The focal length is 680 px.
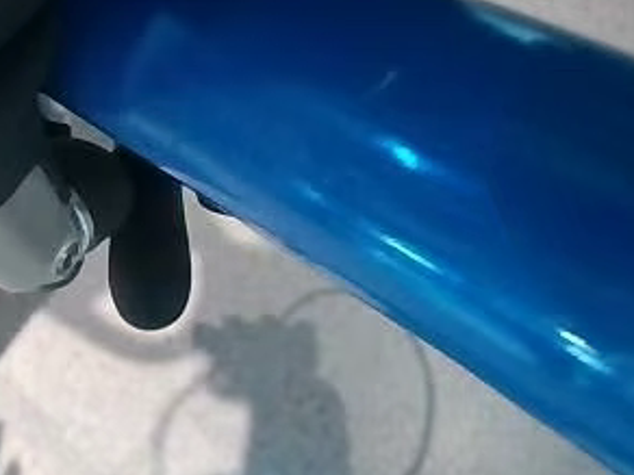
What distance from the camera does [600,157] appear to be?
0.069 metres

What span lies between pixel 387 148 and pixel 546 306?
0.021 m

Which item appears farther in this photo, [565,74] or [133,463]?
[133,463]

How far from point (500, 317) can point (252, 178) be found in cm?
3.0

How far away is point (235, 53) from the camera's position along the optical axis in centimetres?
7.8

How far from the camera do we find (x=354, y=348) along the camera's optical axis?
1.398ft

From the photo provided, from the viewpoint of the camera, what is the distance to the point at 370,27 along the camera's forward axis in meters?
0.077

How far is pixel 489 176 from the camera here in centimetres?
7.0

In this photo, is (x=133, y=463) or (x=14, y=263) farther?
(x=133, y=463)

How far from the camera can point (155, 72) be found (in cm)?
8.2

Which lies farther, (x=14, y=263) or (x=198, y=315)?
(x=198, y=315)

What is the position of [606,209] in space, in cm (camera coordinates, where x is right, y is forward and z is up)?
(2.5, 6.7, 0.2)

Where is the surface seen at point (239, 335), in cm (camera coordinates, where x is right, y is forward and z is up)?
(-4.7, 42.0, -6.0)

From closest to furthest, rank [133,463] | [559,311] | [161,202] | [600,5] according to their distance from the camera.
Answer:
[559,311]
[161,202]
[133,463]
[600,5]

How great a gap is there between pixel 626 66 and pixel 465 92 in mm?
15

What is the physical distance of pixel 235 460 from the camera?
15.94 inches

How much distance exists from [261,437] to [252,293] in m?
0.085

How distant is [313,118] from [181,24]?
20mm

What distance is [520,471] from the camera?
16.21 inches

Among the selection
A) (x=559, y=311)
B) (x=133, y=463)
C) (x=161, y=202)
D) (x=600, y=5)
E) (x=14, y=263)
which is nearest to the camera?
(x=559, y=311)

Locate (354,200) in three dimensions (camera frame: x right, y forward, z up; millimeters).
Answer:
(4, 75, 4)

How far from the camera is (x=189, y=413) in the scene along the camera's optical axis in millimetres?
410

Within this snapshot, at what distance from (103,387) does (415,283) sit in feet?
1.228
